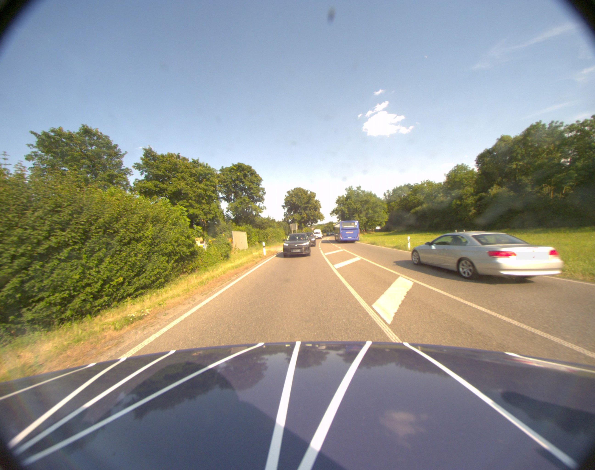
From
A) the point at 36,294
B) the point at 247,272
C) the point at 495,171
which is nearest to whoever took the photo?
the point at 36,294

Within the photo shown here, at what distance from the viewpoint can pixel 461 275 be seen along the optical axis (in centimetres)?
613

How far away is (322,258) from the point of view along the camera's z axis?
13.4 metres

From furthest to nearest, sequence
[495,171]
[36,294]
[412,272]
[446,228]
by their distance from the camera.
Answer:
[446,228] > [495,171] > [412,272] > [36,294]

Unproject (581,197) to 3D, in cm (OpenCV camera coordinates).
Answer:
(4270, -596, 3152)

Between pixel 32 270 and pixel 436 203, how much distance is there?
71657 millimetres

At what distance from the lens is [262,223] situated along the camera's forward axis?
48.9 metres

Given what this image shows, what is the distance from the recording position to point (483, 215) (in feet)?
142

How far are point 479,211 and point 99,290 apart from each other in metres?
62.6

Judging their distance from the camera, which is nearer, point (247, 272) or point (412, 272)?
point (412, 272)

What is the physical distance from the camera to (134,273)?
5.78m

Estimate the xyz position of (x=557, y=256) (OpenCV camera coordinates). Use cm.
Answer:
(525, 38, 423)

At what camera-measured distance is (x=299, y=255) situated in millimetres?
13407

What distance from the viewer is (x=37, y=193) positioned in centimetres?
418

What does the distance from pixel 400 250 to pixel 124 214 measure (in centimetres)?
1675

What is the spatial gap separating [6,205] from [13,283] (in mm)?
1414

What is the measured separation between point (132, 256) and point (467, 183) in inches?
2285

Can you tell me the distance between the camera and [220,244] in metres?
15.4

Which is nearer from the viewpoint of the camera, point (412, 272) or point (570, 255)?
point (570, 255)

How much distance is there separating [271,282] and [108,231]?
4.74 m

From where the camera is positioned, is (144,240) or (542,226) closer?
(144,240)

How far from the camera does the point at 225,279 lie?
810 cm

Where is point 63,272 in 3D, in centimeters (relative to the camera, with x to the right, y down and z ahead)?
(-477, 72, 424)
